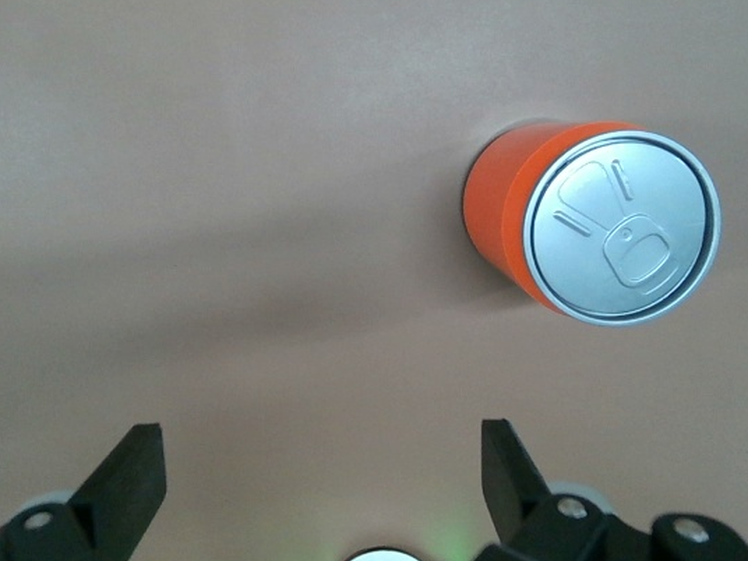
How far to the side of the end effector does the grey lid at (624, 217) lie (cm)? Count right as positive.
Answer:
23.3
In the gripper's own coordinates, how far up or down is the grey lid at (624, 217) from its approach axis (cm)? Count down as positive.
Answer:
-4.0
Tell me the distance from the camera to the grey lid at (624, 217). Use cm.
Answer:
44.5
